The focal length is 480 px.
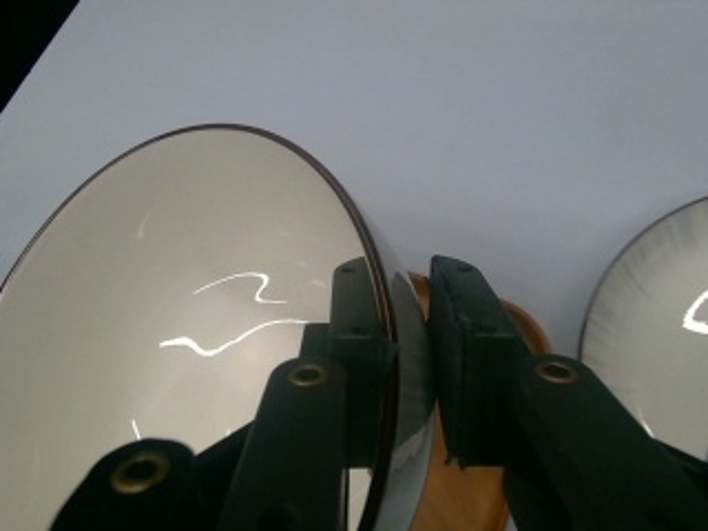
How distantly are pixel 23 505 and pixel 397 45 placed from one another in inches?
13.65

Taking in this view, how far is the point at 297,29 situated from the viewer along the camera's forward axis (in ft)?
1.32

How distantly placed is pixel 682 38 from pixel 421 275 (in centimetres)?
21.2

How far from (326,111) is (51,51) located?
36.5cm

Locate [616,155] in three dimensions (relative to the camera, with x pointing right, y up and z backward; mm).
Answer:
(149, 62, -269)

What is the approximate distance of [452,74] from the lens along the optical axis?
0.33 m

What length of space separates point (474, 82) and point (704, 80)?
0.13m

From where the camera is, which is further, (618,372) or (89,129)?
(89,129)

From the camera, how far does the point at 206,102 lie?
40.2 centimetres

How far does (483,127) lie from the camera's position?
305 mm

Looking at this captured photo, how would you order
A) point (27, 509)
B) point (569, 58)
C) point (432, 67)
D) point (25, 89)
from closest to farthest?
point (27, 509) < point (569, 58) < point (432, 67) < point (25, 89)

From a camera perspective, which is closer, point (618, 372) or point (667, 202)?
point (618, 372)

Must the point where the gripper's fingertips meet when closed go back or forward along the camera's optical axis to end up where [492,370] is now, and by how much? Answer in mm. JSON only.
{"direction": "back", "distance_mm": 40}

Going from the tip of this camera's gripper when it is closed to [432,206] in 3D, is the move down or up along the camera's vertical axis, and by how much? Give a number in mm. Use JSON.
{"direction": "up", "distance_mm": 42}

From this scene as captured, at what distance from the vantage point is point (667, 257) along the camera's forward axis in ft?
0.72

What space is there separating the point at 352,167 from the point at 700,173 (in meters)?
0.20

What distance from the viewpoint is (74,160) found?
43.1 cm

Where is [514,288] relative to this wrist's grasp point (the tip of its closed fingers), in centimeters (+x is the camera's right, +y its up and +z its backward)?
(7.7, -0.6, -14.8)

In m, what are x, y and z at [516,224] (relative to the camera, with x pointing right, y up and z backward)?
(0.093, 0.023, -0.273)

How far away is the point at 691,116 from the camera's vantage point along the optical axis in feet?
0.86

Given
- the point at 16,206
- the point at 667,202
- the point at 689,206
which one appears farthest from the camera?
the point at 16,206

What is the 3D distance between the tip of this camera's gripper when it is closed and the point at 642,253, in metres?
0.16

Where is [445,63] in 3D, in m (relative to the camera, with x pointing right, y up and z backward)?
(0.064, 0.142, -0.335)

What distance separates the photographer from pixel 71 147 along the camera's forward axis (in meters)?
0.44

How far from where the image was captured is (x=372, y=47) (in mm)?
364

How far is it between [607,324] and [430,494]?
0.12 metres

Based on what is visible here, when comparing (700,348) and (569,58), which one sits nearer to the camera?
(700,348)
